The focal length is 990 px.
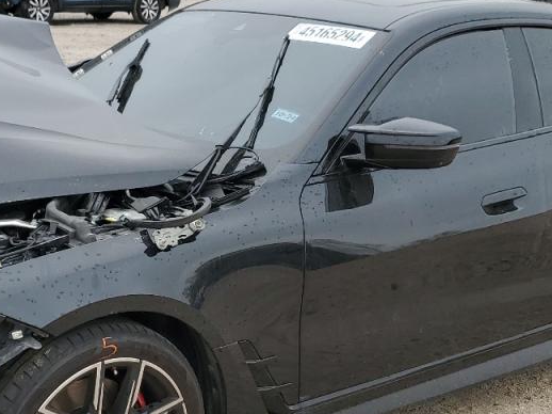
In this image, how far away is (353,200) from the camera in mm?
3357

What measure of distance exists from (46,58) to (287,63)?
100 centimetres

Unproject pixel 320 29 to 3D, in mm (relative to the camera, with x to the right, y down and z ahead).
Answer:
(160, -657, 3787)

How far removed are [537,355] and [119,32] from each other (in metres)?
14.8

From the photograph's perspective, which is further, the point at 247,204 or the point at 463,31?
the point at 463,31

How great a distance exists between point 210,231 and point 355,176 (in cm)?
60

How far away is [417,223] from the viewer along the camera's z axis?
11.5 feet

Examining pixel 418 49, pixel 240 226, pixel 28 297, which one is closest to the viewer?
pixel 28 297

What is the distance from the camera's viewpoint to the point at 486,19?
3.95m

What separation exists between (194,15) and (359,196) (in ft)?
4.83

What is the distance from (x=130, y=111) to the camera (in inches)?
151

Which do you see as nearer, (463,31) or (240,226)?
(240,226)

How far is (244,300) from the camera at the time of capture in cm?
308

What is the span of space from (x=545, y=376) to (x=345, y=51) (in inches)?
77.0

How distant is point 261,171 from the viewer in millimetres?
3271

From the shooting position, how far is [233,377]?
311 cm

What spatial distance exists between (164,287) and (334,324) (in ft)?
2.33

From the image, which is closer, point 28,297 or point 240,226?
point 28,297

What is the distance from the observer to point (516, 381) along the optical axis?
458 centimetres

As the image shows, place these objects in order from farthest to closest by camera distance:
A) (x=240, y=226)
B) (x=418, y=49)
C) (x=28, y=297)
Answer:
(x=418, y=49) → (x=240, y=226) → (x=28, y=297)

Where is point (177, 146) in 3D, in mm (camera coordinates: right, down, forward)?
(-334, -202, 3350)

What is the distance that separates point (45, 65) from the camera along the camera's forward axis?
387 centimetres

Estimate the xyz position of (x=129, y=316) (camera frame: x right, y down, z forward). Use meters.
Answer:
(-0.43, 0.32, 2.90)
